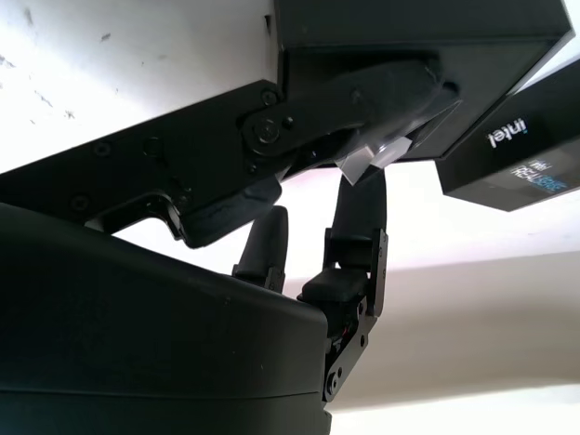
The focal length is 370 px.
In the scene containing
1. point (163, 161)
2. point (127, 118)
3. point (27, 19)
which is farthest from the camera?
point (127, 118)

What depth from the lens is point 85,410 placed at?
51mm

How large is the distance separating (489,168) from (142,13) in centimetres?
18.6

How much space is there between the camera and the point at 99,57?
5.64 inches

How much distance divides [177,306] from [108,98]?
0.447 feet

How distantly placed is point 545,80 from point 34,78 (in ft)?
0.775

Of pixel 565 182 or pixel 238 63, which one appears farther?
pixel 565 182

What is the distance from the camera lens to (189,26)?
136 millimetres

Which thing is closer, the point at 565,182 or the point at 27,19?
the point at 27,19

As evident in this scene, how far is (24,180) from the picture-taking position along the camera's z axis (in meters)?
0.065

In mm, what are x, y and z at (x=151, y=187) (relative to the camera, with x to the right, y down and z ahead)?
(-27, -6, 73)

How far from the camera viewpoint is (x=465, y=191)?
0.218 meters

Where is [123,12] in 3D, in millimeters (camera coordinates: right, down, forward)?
(-59, -72, 129)

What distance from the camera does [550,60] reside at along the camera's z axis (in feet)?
0.572

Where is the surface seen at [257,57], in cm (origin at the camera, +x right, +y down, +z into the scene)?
(-1.4, -6.7, 15.2)

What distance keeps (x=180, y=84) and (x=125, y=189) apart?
0.344 feet

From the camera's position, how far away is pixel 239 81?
162 mm

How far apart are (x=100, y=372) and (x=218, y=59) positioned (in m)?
0.132

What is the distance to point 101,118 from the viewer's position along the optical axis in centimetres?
17.4

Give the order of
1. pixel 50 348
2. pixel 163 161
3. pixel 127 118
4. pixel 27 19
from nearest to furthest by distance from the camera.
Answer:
pixel 50 348
pixel 163 161
pixel 27 19
pixel 127 118

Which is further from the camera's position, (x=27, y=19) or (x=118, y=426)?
(x=27, y=19)

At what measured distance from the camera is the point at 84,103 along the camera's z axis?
0.164 meters
